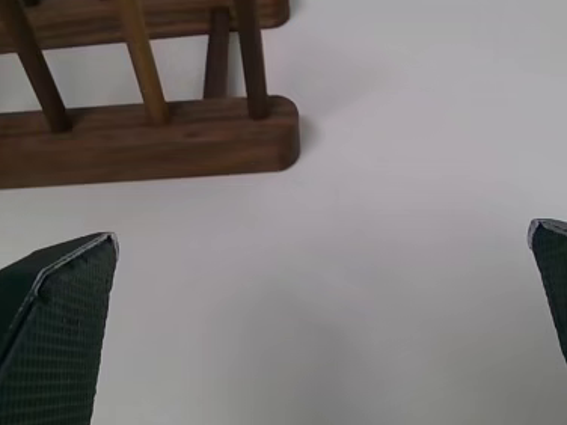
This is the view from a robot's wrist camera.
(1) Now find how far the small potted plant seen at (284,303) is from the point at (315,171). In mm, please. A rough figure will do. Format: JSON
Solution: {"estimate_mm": null}
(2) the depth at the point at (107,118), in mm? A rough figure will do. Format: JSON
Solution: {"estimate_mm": 226}
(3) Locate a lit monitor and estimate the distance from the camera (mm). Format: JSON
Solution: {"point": null, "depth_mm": null}
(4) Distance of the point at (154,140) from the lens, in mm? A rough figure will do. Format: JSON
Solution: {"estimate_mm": 220}
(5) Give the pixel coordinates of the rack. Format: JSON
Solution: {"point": [53, 139]}
